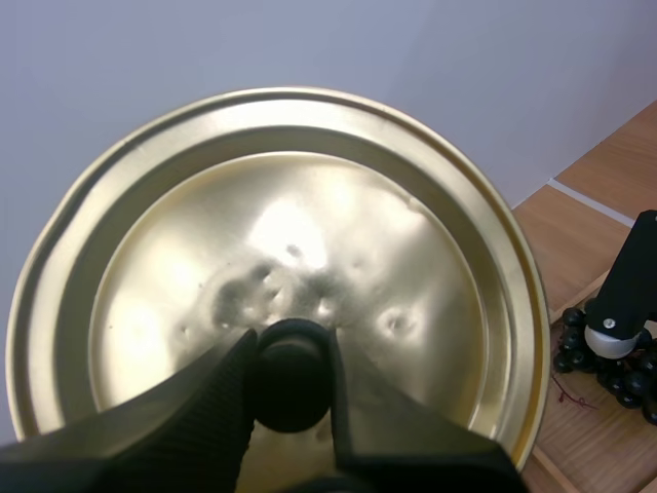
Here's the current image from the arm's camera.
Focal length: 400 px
Operator: Tell me the distance between the camera and the lid at pixel (277, 267). Answer in centimeters.
Robot: 14.5
Operator: Tell me the distance between the camera and point (596, 32). Answer in centimeters.
Robot: 44.6
Operator: Tell me the distance between the camera and point (520, 147). Answer in centimeters.
Robot: 49.6
Operator: Tell me the distance between the camera and point (622, 268). Answer in centimeters.
Robot: 27.5
